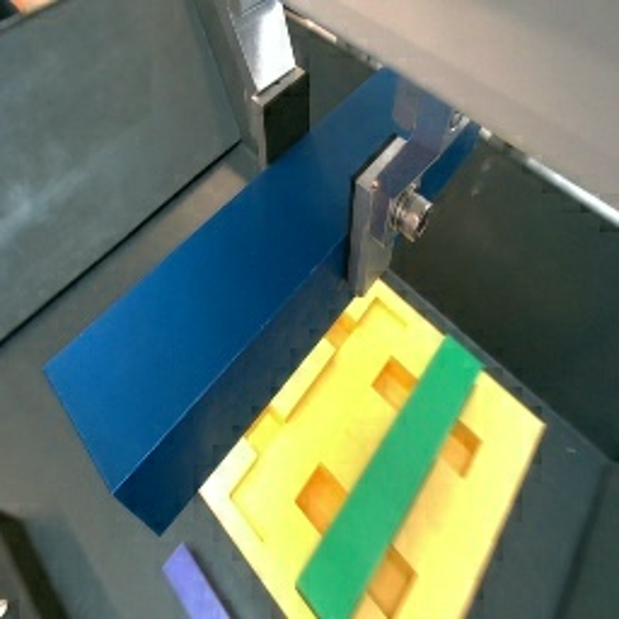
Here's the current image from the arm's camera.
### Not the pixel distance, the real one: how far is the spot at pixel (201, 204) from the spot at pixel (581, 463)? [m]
0.486 meters

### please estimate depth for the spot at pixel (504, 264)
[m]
0.347 meters

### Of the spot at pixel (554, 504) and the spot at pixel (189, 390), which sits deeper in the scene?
The spot at pixel (554, 504)

